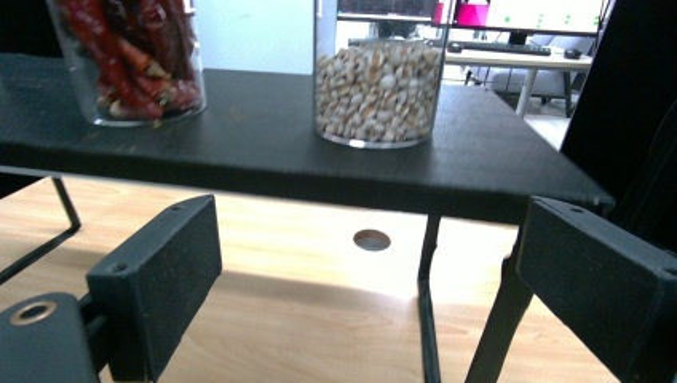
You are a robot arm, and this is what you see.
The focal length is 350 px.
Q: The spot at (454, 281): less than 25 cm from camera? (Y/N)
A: N
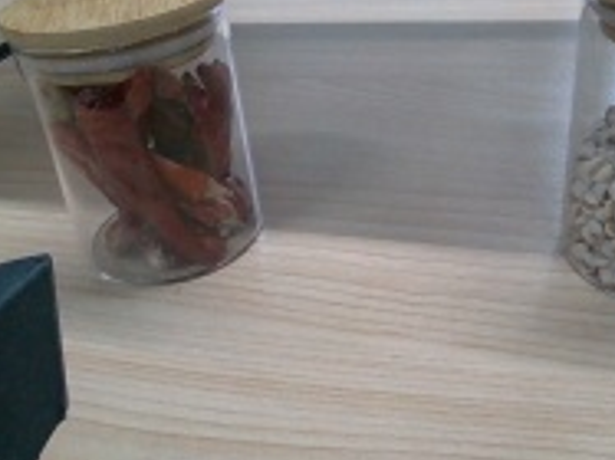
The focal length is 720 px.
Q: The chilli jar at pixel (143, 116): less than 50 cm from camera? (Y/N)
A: Y
